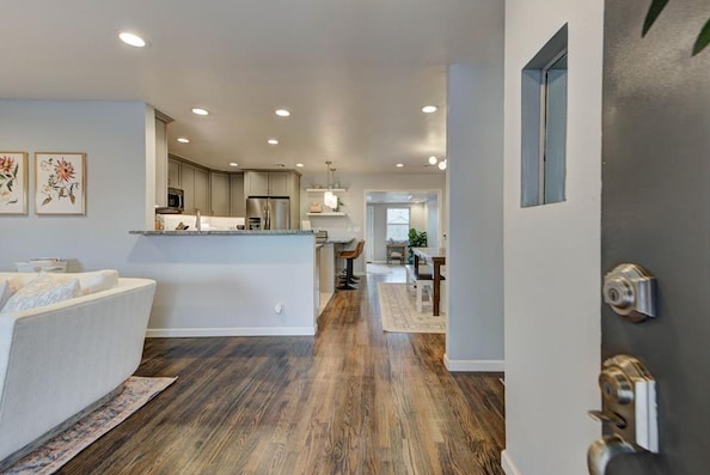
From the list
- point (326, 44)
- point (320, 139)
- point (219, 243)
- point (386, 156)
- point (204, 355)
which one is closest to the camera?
point (326, 44)

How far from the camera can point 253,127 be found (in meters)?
4.08

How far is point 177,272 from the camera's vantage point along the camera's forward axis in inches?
136

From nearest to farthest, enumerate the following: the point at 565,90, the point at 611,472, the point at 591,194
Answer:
the point at 611,472 < the point at 591,194 < the point at 565,90

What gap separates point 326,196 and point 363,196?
42.1 inches

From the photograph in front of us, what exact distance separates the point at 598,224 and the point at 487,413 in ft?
5.06

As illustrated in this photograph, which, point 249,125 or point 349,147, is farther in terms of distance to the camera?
point 349,147

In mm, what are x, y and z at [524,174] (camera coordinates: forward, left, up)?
(1343, -692, 259)

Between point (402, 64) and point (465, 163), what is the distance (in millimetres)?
890

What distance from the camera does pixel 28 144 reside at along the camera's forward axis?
3295 mm

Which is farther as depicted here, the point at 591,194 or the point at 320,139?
the point at 320,139

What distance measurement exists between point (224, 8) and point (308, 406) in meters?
2.39

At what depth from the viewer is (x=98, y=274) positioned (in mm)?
2105

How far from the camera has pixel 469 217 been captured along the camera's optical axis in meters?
2.56

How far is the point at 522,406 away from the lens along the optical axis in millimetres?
1328

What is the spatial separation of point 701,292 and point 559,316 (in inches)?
31.0

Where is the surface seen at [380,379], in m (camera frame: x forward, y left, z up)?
(2.41, -0.19, -1.03)

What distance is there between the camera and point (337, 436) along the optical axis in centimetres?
176

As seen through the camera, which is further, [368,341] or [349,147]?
[349,147]

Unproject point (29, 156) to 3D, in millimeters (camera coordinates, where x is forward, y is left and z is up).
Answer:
(3295, 3133, 783)

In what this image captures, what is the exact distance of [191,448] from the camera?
1697 millimetres

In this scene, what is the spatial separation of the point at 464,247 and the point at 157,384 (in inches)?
95.8

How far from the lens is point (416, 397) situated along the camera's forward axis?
215 cm
